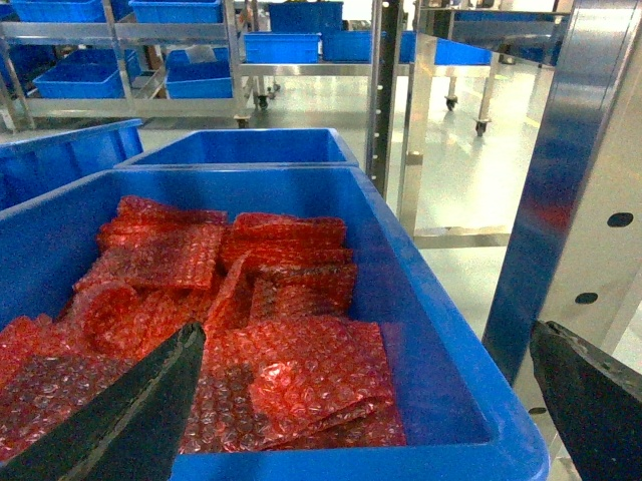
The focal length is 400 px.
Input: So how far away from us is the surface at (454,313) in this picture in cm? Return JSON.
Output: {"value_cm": 19.8}
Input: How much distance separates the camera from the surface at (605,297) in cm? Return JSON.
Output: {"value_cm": 22.7}
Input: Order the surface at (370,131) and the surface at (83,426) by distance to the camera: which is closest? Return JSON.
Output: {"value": "surface at (83,426)"}
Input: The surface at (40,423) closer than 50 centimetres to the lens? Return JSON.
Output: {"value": true}
